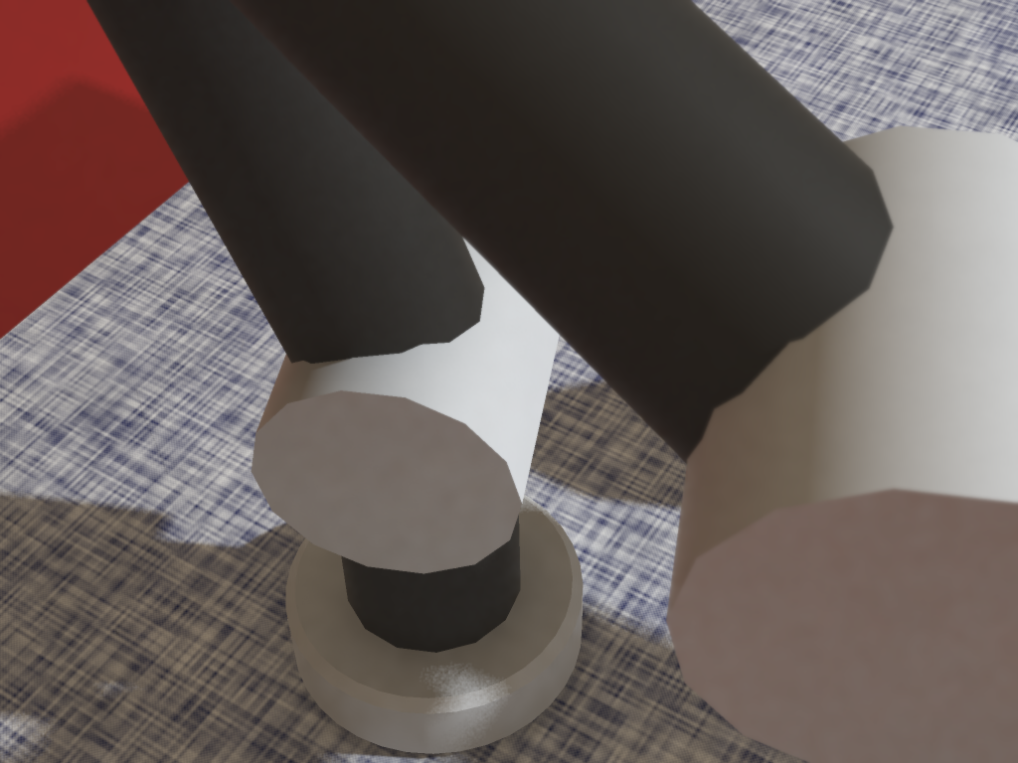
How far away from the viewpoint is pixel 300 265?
1.513ft

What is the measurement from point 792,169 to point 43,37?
1853 mm

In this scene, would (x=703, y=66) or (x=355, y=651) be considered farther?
(x=355, y=651)

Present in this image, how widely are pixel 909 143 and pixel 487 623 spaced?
323 millimetres

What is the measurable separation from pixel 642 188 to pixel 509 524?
22.9 centimetres

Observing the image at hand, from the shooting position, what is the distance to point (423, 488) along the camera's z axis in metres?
0.502

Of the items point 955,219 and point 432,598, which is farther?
point 432,598

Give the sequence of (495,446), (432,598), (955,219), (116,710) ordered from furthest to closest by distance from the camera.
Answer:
1. (116,710)
2. (432,598)
3. (495,446)
4. (955,219)

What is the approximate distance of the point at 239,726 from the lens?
24.12 inches

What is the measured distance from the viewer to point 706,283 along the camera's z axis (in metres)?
0.292

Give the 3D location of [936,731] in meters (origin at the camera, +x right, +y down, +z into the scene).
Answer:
(0.079, 0.064, 0.297)

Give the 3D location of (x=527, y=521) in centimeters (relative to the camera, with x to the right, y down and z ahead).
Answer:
(0.7, 5.5, 63.4)

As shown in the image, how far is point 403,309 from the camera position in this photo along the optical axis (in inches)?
18.86

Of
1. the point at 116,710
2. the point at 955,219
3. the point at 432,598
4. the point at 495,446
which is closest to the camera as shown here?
the point at 955,219

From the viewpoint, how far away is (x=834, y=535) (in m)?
0.263

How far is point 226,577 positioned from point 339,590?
7.1 centimetres

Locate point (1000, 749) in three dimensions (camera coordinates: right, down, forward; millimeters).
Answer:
(90, 68, 298)

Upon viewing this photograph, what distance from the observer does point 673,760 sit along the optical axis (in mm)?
599

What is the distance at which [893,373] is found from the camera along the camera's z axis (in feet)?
0.885

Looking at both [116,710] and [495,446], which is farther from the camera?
[116,710]

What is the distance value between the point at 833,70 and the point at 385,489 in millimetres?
493

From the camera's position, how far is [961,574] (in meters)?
0.264

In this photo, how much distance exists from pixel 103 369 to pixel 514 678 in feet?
0.892
